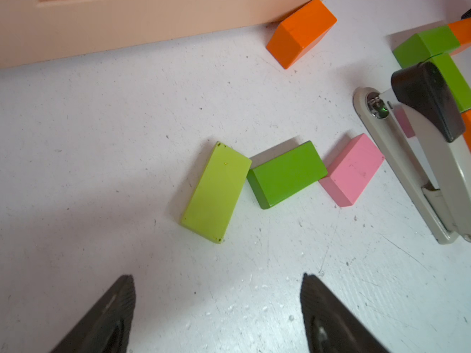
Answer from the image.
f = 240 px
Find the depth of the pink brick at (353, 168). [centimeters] 19.5 centimeters.
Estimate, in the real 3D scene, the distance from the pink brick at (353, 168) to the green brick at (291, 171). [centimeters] 5.8 centimeters.
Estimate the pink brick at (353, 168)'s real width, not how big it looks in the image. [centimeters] 3.1 centimeters.
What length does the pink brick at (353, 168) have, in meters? 0.061 meters.
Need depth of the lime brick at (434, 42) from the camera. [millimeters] 256 millimeters.
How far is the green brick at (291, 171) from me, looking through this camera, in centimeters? 17.9 centimeters.
